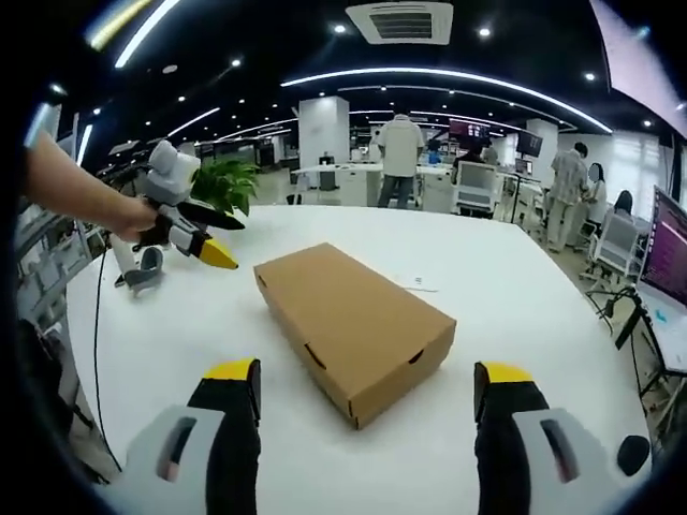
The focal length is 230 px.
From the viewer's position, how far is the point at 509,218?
3.251 metres

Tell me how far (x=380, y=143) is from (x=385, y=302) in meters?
2.584

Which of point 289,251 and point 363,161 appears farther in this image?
point 363,161

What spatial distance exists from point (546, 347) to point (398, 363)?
314 mm

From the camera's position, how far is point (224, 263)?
23.2 centimetres

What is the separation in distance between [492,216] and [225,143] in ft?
22.561

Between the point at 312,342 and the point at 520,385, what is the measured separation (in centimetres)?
19.2

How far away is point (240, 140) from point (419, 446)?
283.55 inches

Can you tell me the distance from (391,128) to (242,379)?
270.9cm

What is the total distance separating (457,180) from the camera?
2.290m

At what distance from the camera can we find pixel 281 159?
18.603ft

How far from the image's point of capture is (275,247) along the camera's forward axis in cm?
65.6

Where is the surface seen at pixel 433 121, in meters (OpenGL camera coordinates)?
(2.039, 4.011, -5.337)

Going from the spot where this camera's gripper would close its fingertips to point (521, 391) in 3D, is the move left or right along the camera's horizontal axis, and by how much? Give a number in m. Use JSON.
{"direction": "right", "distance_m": 0.057}

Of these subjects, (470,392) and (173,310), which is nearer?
(470,392)

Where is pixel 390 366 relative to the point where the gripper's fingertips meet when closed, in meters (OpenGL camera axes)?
(0.015, -0.041, -0.065)

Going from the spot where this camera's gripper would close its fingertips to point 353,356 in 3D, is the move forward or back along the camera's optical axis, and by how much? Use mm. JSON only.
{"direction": "forward", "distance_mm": 76}

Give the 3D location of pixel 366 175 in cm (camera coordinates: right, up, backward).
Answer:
(6.8, 120.4, -298.6)

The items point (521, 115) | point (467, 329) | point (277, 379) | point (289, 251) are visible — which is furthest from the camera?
point (521, 115)

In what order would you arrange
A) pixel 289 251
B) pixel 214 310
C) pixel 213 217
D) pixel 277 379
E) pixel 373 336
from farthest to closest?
pixel 289 251, pixel 214 310, pixel 213 217, pixel 277 379, pixel 373 336

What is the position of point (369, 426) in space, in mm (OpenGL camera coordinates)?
(9, -192, -213)

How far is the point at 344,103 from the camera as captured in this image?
4.751 meters

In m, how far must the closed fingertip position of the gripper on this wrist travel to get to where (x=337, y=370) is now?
0.081

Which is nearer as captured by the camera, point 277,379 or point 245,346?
point 277,379

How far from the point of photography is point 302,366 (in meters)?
0.292

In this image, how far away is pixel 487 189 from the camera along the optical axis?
221.4cm

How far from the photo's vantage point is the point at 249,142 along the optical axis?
5.268 meters
